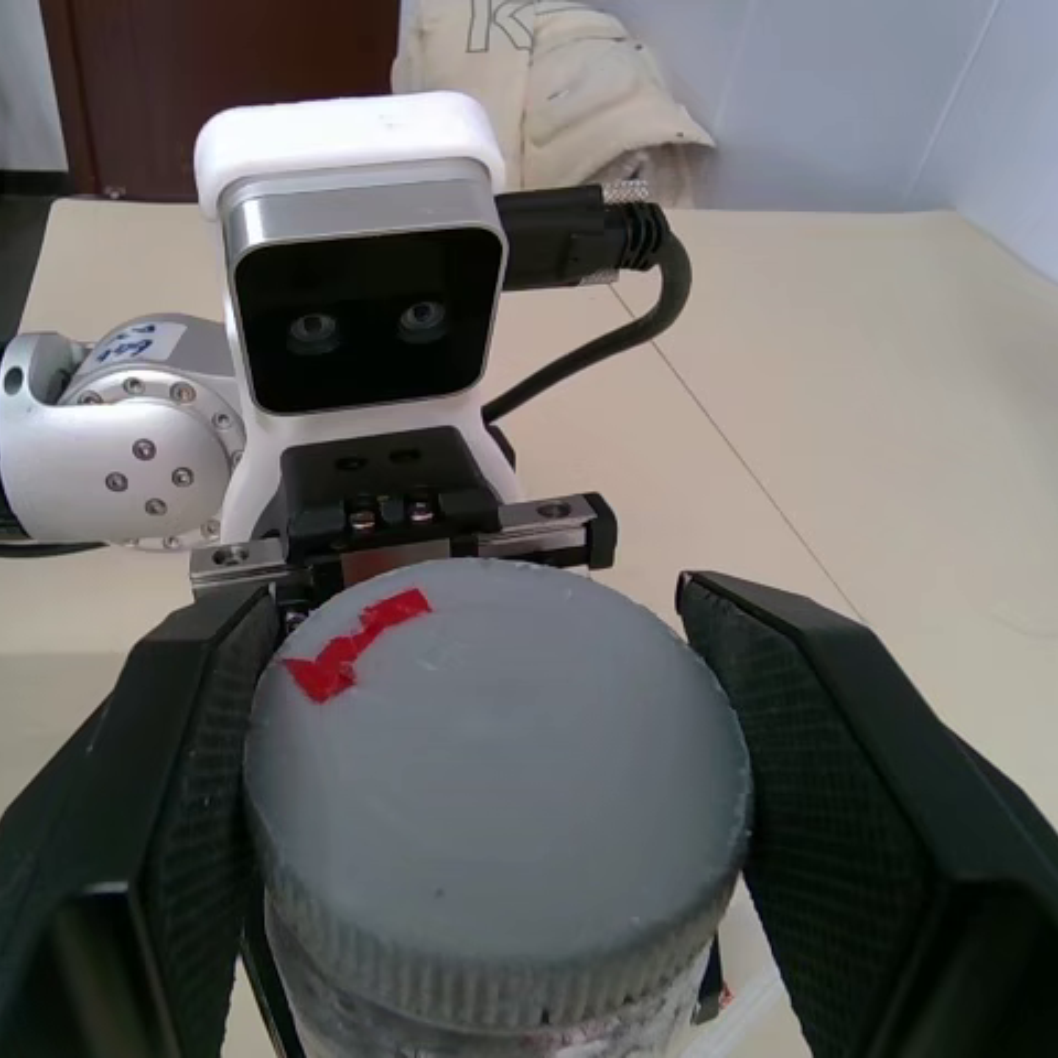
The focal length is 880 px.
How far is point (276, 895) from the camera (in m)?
0.07
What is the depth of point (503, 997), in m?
0.07
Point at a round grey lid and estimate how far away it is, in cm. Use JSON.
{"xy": [499, 770], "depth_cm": 7.7}
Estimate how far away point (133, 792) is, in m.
0.06
